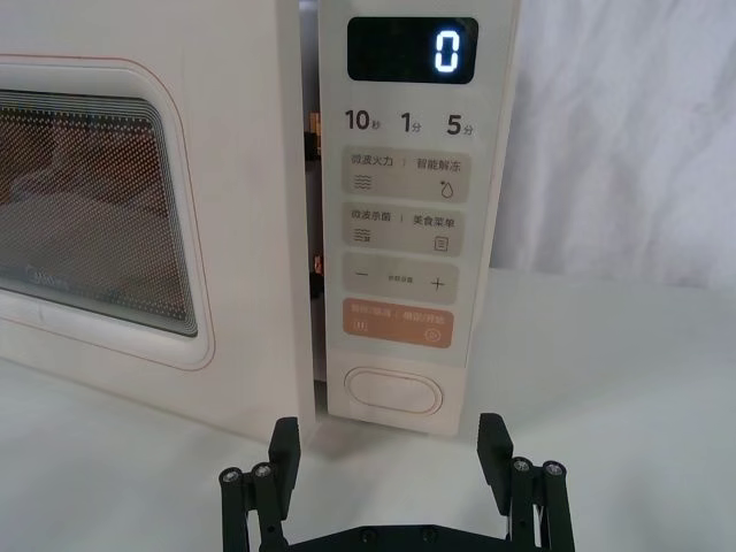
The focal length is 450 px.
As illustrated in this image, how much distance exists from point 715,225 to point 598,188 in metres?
0.141

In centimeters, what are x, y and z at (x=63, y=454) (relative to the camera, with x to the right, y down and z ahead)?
(-18.1, 10.5, 26.8)

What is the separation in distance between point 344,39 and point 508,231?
446 mm

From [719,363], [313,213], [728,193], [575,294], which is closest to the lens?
[313,213]

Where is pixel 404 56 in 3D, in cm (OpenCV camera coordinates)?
(1.5, -9.1, 18.4)

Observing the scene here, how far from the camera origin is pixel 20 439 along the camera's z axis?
276 millimetres

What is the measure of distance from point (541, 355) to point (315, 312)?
209 millimetres

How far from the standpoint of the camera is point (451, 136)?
193 mm

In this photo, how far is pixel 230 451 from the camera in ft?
0.897

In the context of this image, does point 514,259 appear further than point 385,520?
Yes

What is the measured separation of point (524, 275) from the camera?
1.639 ft

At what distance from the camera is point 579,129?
0.518 m

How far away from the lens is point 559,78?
0.502 m

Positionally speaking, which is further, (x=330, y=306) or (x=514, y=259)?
(x=514, y=259)

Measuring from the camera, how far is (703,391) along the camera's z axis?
1.092ft

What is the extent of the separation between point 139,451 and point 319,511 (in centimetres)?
11.8

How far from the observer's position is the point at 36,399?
0.308 metres

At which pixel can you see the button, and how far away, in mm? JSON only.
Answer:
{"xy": [396, 390], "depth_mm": 261}
